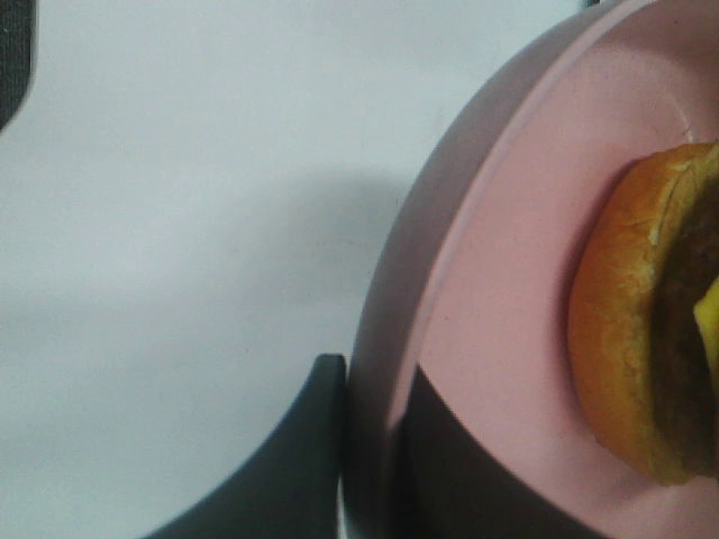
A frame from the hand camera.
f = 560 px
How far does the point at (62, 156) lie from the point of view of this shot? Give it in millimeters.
About 244 millimeters.
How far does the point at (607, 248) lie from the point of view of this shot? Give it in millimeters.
About 148 millimeters.
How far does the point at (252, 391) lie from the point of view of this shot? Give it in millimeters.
About 314 millimeters.
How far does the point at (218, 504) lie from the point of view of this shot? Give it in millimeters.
About 66 millimeters.
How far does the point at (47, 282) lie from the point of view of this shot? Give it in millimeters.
About 248 millimeters.
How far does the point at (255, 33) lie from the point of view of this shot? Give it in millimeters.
About 282 millimeters.
